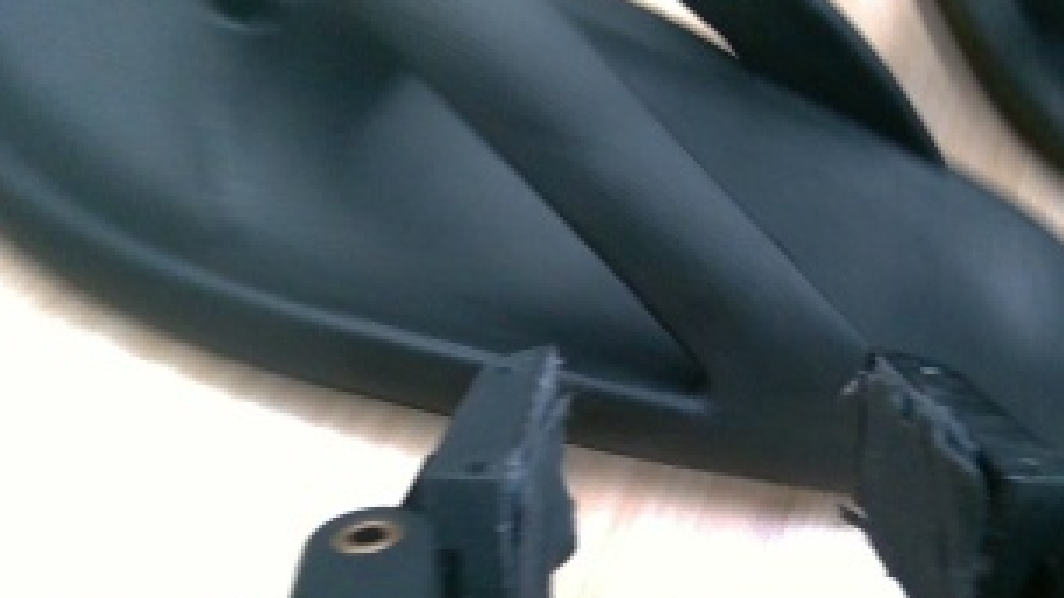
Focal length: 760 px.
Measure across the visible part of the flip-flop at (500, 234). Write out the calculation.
Real span ≈ 23.9 cm
Opposite edges: (8, 234), (1044, 234)
Apparent span = 1044 - 8 = 1036 px
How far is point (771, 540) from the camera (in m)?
0.17
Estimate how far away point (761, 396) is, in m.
0.14
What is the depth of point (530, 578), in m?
0.08
